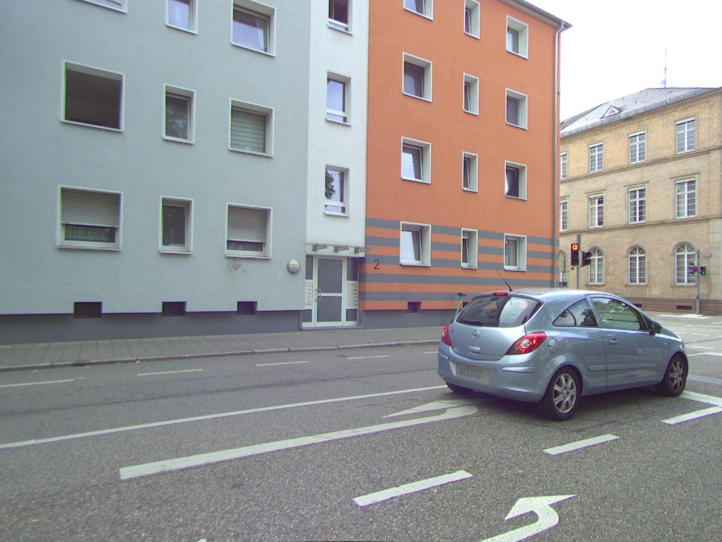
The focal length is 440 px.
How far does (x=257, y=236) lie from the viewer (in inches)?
493

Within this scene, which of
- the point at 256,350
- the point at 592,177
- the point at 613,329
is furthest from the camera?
the point at 592,177

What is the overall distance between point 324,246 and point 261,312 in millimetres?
2683

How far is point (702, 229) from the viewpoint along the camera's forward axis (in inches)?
1143

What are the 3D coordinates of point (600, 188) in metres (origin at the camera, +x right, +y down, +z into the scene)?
(18.37, -6.07, 34.69)

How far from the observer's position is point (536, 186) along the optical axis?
18.6 metres

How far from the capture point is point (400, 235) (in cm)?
1552

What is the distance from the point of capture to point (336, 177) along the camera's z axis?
51.7 ft

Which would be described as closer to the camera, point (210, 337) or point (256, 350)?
point (256, 350)

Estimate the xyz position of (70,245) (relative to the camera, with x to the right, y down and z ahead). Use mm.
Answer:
(-6603, -546, 9925)

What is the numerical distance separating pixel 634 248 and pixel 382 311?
26628 millimetres

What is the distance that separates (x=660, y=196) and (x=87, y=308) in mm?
34575

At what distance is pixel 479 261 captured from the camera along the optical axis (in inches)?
661

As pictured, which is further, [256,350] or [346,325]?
[346,325]

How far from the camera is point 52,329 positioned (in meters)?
9.87

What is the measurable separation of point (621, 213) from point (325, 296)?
93.7 feet

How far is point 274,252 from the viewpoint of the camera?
12505 mm

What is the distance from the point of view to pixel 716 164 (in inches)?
1126

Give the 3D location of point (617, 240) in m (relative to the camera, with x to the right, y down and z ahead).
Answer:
(18.99, -2.21, 33.55)

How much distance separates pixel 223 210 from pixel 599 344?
938cm

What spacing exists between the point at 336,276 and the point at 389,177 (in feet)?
11.8

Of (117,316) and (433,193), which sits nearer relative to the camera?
(117,316)

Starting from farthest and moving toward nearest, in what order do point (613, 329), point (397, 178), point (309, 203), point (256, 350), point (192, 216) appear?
point (397, 178) → point (309, 203) → point (192, 216) → point (256, 350) → point (613, 329)
